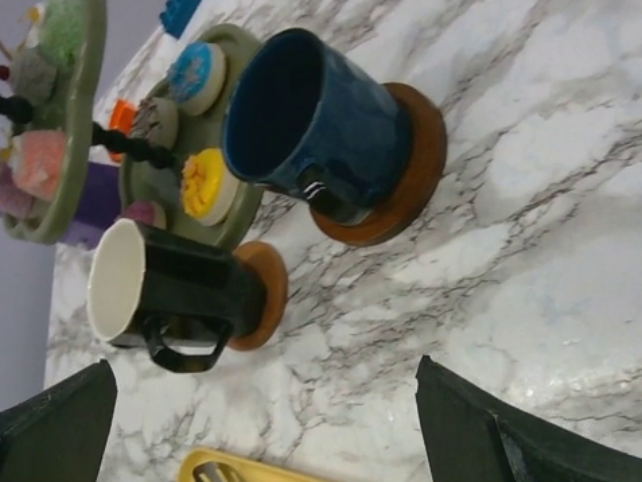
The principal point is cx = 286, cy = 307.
in camera coordinates (x right, y down, z forward), what is the position of the blue mug? use inches.

(0.6, -3.5, 10.7)

